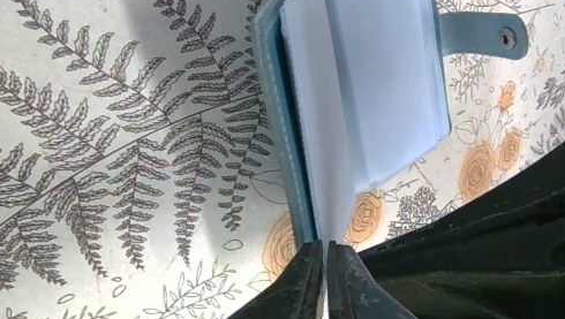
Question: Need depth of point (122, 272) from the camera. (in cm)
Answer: Around 17.4 cm.

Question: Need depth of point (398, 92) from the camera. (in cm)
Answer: Around 22.5 cm.

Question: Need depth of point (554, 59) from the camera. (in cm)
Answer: Around 34.4 cm.

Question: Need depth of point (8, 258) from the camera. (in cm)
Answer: Around 15.2 cm.

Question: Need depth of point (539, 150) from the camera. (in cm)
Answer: Around 35.6 cm.

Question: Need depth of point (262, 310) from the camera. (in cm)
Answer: Around 8.9 cm.

